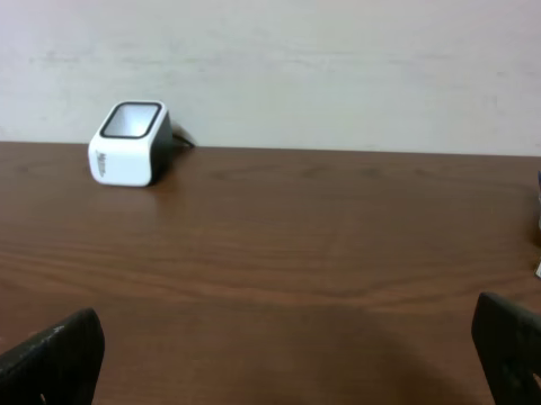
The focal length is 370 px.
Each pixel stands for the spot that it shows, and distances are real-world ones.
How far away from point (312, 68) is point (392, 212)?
25.7cm

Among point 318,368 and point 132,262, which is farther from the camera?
point 132,262

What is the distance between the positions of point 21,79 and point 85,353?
689mm

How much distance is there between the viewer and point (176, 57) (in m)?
0.568

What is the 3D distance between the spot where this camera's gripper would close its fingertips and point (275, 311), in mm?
231

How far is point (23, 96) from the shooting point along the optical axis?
62.6 centimetres

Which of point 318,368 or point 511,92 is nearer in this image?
point 318,368

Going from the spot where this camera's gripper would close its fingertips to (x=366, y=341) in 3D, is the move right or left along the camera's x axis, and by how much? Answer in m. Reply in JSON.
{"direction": "right", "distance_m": 0.075}

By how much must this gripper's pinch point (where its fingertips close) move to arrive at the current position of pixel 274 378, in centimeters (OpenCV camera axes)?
(0.1, 9.3, 16.9)

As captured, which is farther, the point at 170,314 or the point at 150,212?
the point at 150,212

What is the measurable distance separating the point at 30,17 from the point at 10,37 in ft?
0.172

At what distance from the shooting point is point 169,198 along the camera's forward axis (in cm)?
48.3

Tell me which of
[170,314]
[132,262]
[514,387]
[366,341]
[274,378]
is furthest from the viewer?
[132,262]

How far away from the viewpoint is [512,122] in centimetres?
56.8

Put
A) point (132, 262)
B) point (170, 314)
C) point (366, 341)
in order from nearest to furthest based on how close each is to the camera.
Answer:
point (366, 341) < point (170, 314) < point (132, 262)

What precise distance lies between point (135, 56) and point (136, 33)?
3.5 centimetres

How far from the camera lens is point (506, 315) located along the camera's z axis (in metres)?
0.078

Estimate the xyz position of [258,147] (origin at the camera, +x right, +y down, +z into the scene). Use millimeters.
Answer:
(-20, -94, 629)

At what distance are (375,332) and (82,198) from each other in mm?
399

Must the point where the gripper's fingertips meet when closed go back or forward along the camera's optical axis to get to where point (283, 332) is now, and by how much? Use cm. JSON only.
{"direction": "forward", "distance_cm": 20.4}

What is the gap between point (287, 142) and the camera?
0.621 meters

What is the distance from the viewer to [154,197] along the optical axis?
1.595ft

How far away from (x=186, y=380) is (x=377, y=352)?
14.4 cm

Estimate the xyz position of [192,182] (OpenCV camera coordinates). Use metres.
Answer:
(-0.111, -0.028, 0.520)

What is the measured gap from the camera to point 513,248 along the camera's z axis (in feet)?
1.268

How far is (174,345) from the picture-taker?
0.289 metres

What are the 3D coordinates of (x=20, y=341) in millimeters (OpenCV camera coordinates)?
(-200, 112, 295)
